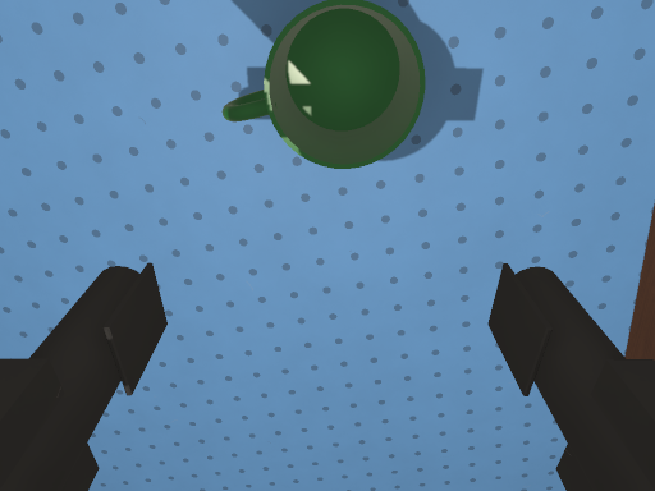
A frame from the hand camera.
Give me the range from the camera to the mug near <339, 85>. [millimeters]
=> 313
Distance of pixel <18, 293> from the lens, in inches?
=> 16.4
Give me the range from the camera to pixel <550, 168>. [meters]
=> 0.344
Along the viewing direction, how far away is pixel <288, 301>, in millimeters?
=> 414
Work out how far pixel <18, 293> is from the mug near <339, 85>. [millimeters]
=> 374
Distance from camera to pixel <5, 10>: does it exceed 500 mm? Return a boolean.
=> False
